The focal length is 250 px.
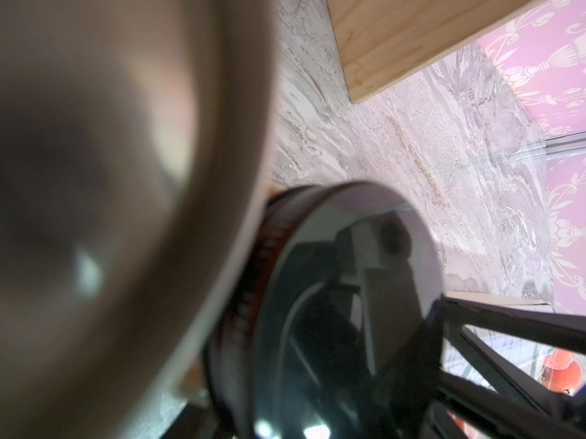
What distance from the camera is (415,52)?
0.147 meters

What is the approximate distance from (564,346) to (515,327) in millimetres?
15

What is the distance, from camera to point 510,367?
0.113m

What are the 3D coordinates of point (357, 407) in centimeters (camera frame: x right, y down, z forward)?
(1.6, 4.5, 6.3)

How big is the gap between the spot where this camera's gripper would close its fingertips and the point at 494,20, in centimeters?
17.2

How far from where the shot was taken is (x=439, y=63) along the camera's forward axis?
0.940 ft

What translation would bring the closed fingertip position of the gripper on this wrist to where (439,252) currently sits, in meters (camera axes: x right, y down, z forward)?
(0.155, -0.016, 0.165)

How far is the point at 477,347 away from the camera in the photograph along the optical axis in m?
0.116

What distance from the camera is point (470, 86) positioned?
0.337m

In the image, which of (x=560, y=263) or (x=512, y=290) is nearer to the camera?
(x=512, y=290)

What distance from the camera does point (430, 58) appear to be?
0.465ft

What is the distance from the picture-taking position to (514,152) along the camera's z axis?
17.10 inches

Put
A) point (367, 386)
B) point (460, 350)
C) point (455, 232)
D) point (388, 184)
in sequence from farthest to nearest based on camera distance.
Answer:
1. point (455, 232)
2. point (388, 184)
3. point (460, 350)
4. point (367, 386)

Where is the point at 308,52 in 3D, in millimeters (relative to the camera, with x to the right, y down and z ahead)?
(11, -109, 170)

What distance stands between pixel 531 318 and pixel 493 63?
1.530 feet

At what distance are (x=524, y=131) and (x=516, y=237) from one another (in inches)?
8.60

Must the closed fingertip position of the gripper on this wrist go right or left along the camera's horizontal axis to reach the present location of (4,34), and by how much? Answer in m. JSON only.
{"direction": "left", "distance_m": 0.104}

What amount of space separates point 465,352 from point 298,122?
0.151 m

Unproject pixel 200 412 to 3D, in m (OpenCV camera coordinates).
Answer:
(-0.024, 0.047, 0.065)

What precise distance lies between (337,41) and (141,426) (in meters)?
0.244

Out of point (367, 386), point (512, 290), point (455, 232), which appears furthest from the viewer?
point (512, 290)

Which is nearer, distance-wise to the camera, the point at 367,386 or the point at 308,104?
the point at 367,386

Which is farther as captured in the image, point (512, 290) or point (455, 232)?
point (512, 290)

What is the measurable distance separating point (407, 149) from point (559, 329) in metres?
0.175

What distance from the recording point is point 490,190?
35.6cm

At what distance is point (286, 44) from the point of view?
0.527 feet

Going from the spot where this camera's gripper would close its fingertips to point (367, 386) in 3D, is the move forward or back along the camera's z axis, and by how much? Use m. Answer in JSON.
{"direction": "back", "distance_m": 0.031}
